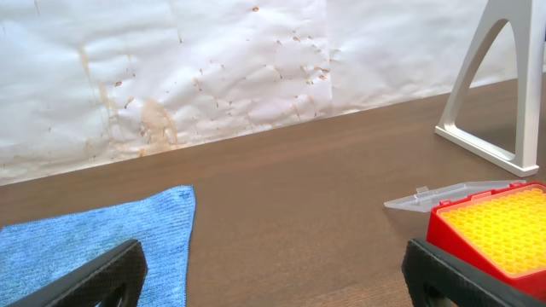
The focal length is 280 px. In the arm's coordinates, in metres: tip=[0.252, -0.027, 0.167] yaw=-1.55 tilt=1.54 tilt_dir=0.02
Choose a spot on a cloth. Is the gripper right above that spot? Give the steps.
Cloth: at (48, 246)
Spot straight below the gripper: below the picture
Gap right in the picture ≈ -0.335 m
Gap up in the picture ≈ 0.184 m
Picture right, in the arm's axes = (cos(yaw), sin(yaw)) = (cos(-1.55), sin(-1.55)) = (0.021, -1.000)
Picture up, in the arm's axes = (-sin(yaw), cos(yaw)) = (1.000, 0.021)
Move = gap right × picture right + gap up × picture up = -0.335 × (0.021, -1.000) + 0.184 × (1.000, 0.021) = (0.177, 0.339) m
New position = tip + move = (0.252, -0.027) + (0.177, 0.339) = (0.429, 0.312) m
Distance to move = √(0.177² + 0.339²) = 0.382 m
Lined up (within 0.02 m)? 0.382 ≥ 0.02, so no
